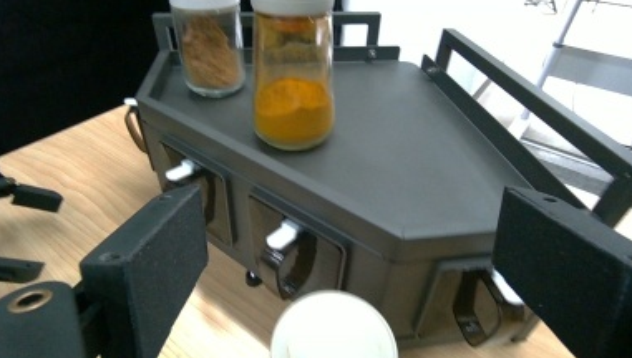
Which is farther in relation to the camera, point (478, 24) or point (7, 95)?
point (478, 24)

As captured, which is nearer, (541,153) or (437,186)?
(437,186)

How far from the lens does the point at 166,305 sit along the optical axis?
7.7 cm

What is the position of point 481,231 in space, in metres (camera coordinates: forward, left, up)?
(0.185, -0.086, -0.027)

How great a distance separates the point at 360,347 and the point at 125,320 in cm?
10.6

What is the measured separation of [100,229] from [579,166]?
201.1 centimetres

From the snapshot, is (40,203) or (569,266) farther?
(40,203)

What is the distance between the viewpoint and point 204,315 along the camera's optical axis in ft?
0.934

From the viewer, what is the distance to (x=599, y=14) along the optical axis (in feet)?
6.394

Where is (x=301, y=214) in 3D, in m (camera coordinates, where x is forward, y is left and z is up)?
(0.215, 0.009, -0.021)

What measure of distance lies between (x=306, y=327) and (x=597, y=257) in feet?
0.372

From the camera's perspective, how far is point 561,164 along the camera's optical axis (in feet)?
5.643

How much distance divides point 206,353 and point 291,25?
0.770ft

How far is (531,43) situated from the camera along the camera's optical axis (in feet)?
9.707

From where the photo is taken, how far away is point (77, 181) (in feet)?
1.340

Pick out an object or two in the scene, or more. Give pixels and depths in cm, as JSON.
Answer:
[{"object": "white-capped spice jar", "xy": [334, 340], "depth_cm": 14.9}]

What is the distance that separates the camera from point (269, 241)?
213 mm

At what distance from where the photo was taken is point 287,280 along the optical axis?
231 mm
